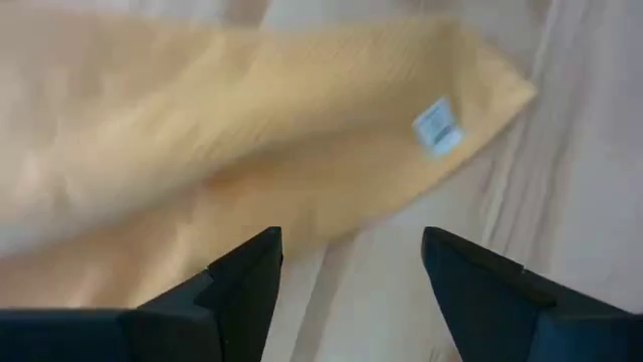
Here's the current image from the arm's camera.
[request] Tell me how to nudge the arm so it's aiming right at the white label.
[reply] right by 6.6 centimeters and up by 1.4 centimeters
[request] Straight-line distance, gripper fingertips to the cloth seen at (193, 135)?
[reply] 11.2 centimeters
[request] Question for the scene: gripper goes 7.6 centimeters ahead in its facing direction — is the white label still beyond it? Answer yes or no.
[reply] yes
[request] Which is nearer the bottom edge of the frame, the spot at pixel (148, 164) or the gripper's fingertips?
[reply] the gripper's fingertips
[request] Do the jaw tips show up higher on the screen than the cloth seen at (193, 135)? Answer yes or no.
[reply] no
